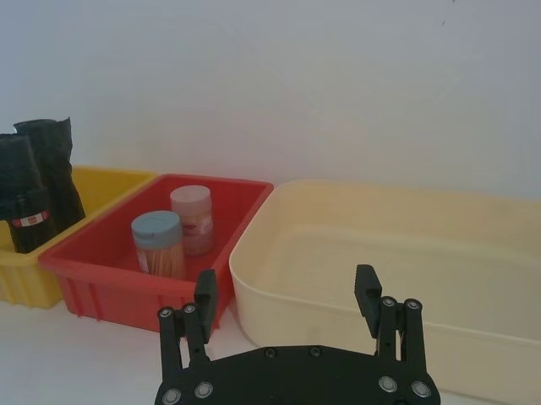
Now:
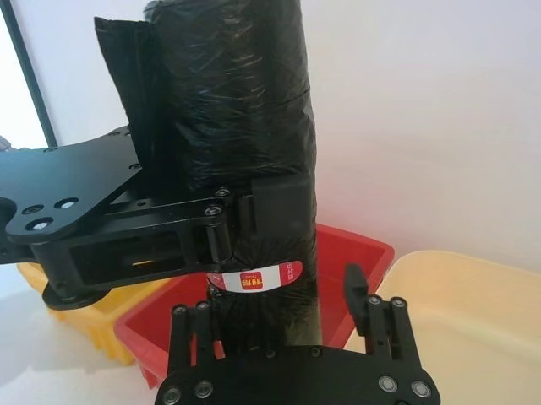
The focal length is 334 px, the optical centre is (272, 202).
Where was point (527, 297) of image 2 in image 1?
[361, 201]
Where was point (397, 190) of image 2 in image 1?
[269, 142]
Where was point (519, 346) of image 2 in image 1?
[361, 237]
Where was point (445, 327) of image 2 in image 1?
[315, 236]
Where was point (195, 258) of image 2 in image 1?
moved
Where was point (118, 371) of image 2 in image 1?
[42, 313]
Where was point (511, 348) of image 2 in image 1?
[357, 239]
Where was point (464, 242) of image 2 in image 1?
[321, 175]
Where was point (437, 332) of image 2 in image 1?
[310, 240]
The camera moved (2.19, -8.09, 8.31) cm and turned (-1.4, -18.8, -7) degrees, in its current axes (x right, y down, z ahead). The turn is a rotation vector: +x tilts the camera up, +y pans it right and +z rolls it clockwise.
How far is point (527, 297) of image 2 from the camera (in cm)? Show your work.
Match in image 1: (361, 201)
Lens distortion: small
With the camera's turn undone = (361, 201) rotated by (1.4, 18.8, 7) degrees = (494, 212)
Shift in y = 212 - 297 = -85 px
Pixels from centre = 212 - 202 = 10 px
Depth = (focal length × move down - pixels from centre × move ahead) / shift = (334 × (-8.09) - 10 × 8.31) / (-85) = (-2702.06 - 83.1) / (-85) = -2785.16 / (-85) = 32.8 cm
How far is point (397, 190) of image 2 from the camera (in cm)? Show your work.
Match in image 1: (269, 142)
Lens distortion: small
With the camera's turn undone = (269, 142) rotated by (1.4, 18.8, 7) degrees = (391, 137)
Shift in y = 137 - 190 = -53 px
Pixels from centre = 137 - 202 = -65 px
Depth = (focal length × move down - pixels from centre × move ahead) / shift = (334 × (-8.09) - (-65) × 8.31) / (-53) = (-2702.06 - (-540.15)) / (-53) = -2161.91 / (-53) = 40.8 cm
